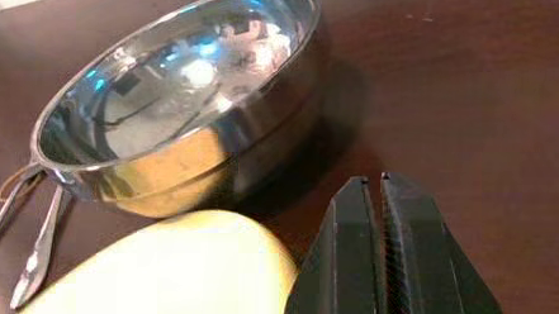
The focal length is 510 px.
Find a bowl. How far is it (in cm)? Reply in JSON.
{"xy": [180, 118], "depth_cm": 31.8}
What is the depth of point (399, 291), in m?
0.07
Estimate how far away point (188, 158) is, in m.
0.23
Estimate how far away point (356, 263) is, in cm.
7.5
